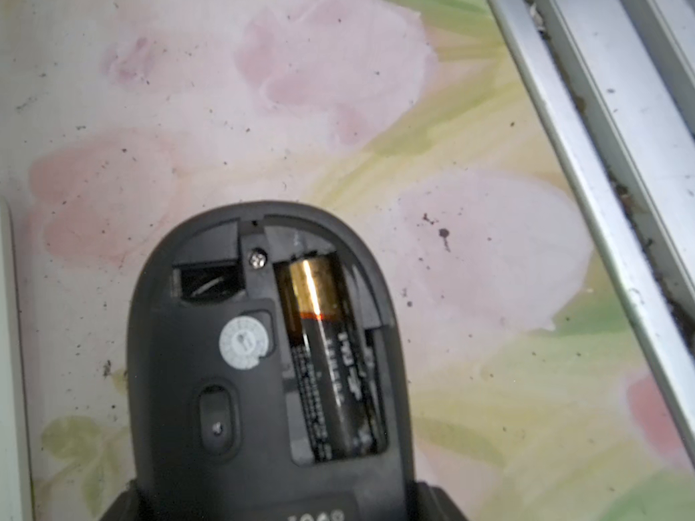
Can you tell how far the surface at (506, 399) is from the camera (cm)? approx. 15.5cm
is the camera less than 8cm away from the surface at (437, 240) no
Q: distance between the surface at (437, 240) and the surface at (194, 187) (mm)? approx. 93mm
